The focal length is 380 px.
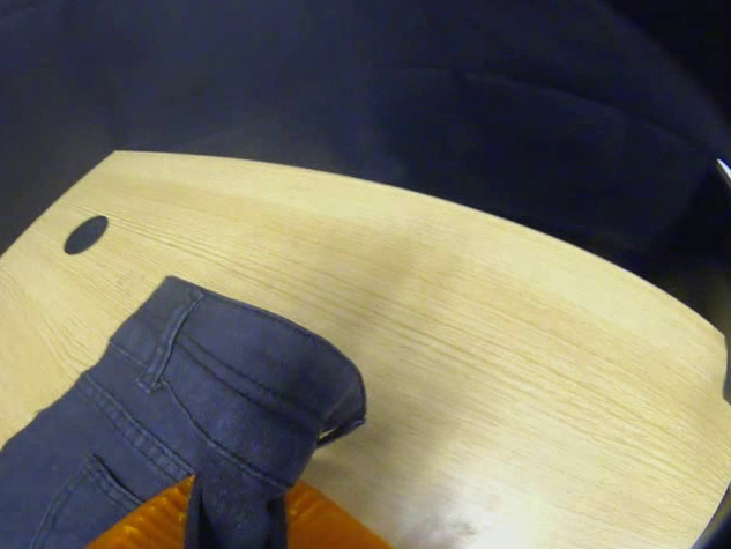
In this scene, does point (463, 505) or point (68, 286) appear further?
point (68, 286)

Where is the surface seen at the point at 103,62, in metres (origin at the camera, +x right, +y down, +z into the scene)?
(-0.267, -0.313, 0.297)

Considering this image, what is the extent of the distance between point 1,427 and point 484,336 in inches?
13.41

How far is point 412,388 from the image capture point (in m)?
0.172

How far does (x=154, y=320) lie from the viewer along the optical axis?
19.0 centimetres

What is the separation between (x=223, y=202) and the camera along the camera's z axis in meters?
0.282

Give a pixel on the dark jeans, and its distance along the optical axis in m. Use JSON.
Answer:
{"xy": [191, 387], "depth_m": 0.155}

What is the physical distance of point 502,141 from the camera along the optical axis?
0.625 m

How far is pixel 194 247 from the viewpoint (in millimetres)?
249

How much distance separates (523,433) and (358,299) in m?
0.121

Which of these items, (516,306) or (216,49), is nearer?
(516,306)

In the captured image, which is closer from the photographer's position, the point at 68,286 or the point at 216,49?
the point at 68,286

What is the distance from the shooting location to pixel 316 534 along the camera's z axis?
0.086 m

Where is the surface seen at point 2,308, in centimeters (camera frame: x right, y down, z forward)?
(-33.6, 2.3, 22.5)

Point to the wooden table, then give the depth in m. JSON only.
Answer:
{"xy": [468, 318], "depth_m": 0.198}

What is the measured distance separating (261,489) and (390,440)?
6.4cm

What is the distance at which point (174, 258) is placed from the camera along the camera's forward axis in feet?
0.802

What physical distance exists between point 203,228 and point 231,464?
20.3 centimetres

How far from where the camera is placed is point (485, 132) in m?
0.615
